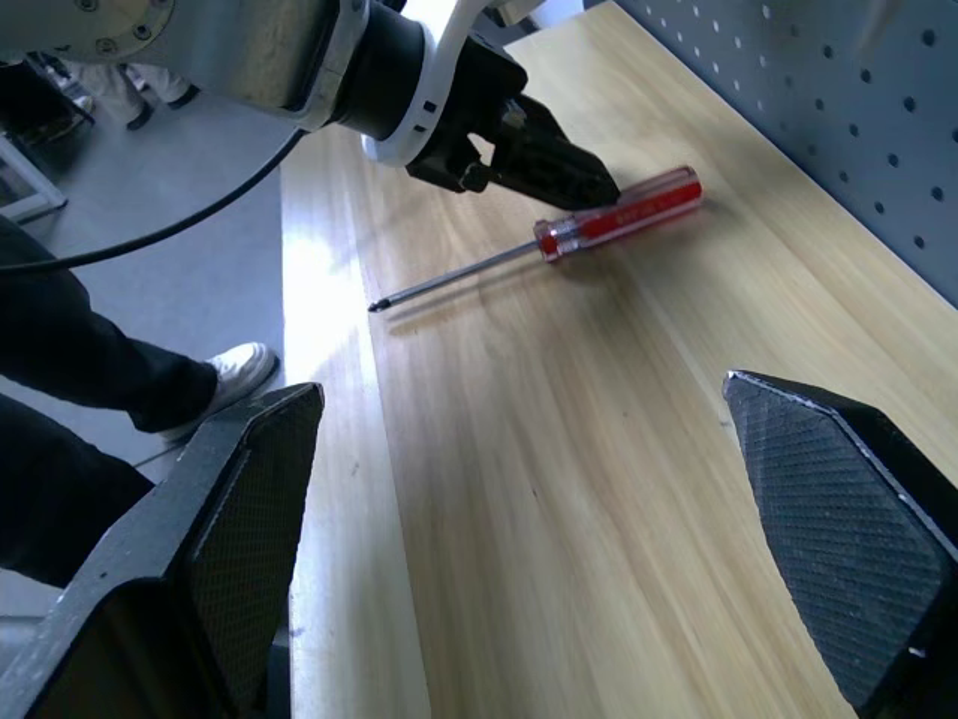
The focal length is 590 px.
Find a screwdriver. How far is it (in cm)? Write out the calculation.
Pixel: (666, 195)
Endpoints: (368, 309), (700, 183)
Apparent size = √((700 - 368)² + (309 - 183)²) = 355 px
True size ≈ 18.2 cm
Distance from the camera = focal length × true size / apparent size = 590 × 18.2 / 355 = 30.2 cm
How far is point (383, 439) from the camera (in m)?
0.274
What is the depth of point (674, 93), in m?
0.347
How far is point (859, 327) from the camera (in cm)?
22.7
